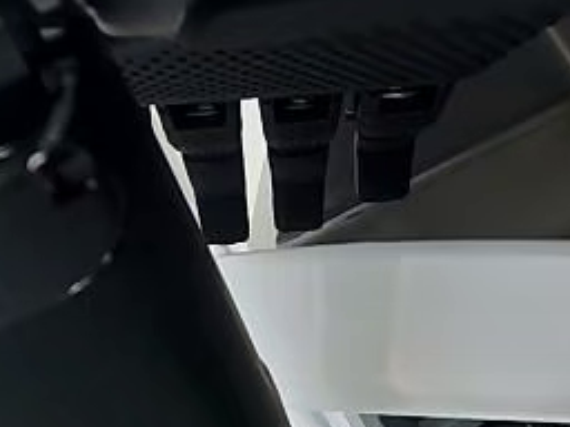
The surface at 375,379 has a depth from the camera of 148 millimetres.
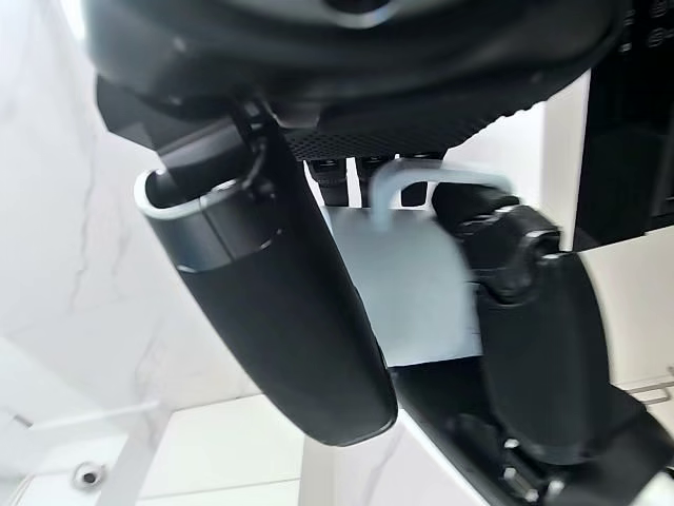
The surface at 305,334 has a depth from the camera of 69 millimetres.
